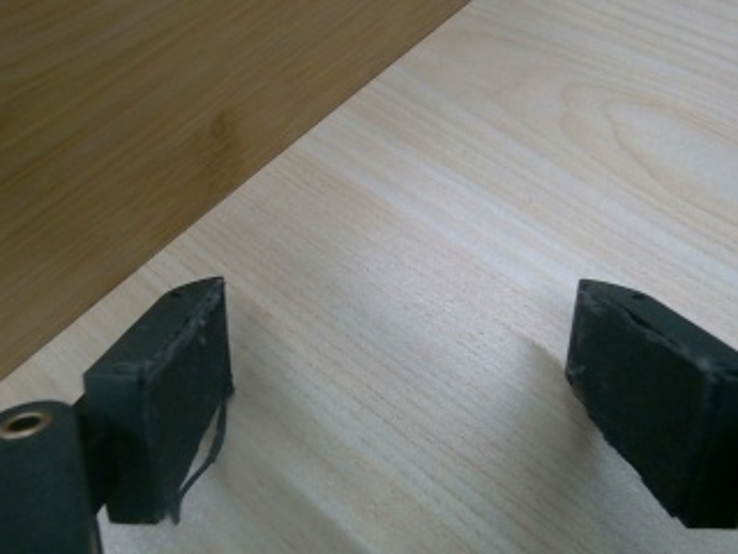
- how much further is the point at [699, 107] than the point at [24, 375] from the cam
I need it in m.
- Approximately 0.044 meters.
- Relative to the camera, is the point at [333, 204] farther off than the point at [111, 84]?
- Yes.
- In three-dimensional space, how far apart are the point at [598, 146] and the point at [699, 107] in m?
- Approximately 0.037 meters.
